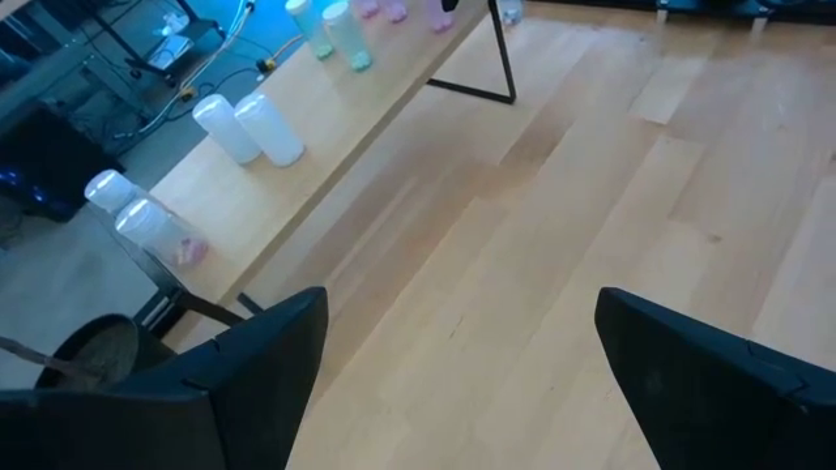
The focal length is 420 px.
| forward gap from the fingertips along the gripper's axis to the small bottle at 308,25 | 404 mm. |
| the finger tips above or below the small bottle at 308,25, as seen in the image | Below. |
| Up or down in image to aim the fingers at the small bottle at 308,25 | Up. |
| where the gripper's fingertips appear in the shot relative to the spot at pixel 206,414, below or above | Above. |
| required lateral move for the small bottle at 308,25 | Left. |
